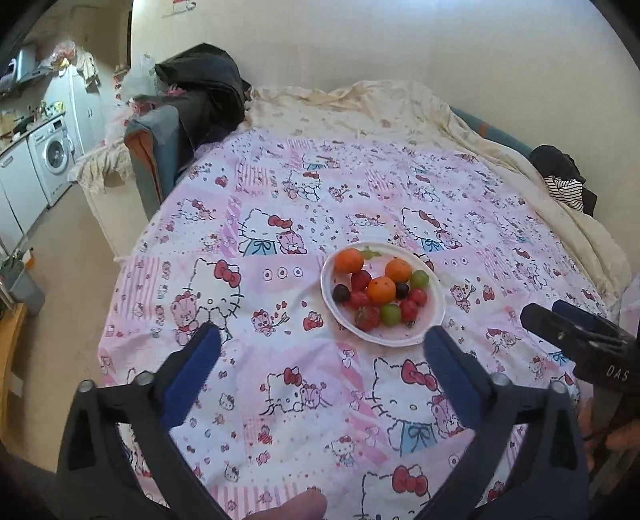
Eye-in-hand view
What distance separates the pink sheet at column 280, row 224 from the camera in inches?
17.4 inches

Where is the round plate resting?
It is resting on top of the patterned sheet on the bed.

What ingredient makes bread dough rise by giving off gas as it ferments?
Yeast

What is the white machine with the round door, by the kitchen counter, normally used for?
It is normally used for washing clothes.

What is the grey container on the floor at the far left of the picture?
It is a bucket or bin.

